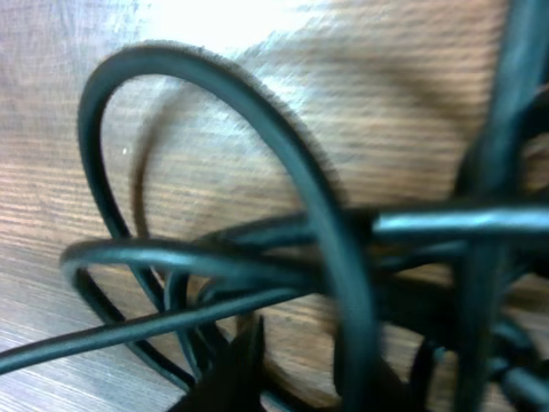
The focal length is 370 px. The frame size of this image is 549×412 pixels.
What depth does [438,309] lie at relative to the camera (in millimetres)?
81

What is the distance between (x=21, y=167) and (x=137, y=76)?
7.3 cm

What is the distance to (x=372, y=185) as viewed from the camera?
89mm

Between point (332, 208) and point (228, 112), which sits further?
point (228, 112)

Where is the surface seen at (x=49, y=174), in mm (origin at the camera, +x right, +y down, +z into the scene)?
(-81, -11, 141)

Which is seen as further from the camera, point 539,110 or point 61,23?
point 61,23

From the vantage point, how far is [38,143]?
13.8 centimetres

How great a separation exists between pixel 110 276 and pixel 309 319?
8.2 centimetres

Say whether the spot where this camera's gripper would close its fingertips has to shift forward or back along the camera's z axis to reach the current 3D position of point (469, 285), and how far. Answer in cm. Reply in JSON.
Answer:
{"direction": "back", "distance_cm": 2.5}

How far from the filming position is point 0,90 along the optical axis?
136 mm

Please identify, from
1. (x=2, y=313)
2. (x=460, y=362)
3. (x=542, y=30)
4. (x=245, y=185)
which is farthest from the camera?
(x=2, y=313)

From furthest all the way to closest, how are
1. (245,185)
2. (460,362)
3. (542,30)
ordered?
1. (245,185)
2. (460,362)
3. (542,30)

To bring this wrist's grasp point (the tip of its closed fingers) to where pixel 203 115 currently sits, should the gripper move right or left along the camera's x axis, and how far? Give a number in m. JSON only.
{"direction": "left", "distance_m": 0.027}

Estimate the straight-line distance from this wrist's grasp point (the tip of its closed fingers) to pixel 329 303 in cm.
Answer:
1.6

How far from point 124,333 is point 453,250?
0.310 ft

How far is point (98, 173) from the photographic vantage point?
124 millimetres

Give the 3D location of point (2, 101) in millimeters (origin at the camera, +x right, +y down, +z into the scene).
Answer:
(-95, -37, 137)

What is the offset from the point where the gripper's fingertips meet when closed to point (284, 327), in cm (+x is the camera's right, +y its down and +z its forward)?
(-0.4, 0.4, 2.4)

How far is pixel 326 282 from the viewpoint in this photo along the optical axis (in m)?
0.085

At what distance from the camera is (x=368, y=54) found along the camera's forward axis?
78mm

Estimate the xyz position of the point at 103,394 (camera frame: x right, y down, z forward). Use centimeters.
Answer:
(-8.3, 9.2, 18.8)

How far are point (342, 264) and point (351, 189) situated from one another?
0.080 ft

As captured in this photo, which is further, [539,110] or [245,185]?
[245,185]

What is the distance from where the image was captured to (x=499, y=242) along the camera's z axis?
6.3 cm

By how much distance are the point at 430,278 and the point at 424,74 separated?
4.7 cm

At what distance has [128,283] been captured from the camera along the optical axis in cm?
14.5

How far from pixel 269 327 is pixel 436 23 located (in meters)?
0.097
